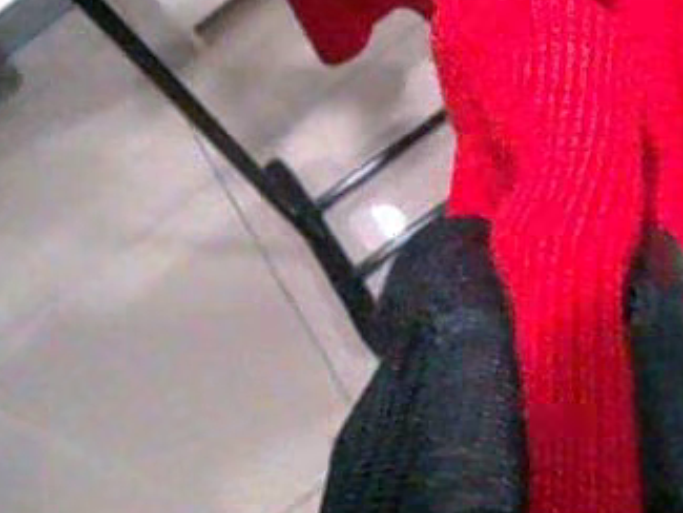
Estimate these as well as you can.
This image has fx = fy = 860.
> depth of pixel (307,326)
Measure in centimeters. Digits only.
105.1
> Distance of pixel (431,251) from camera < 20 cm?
yes
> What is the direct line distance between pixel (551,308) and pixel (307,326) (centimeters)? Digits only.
99.4
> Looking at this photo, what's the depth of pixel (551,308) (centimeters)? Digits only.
6.2
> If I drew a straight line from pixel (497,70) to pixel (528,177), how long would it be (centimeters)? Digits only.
1.6
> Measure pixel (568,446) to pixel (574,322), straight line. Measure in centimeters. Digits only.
0.9
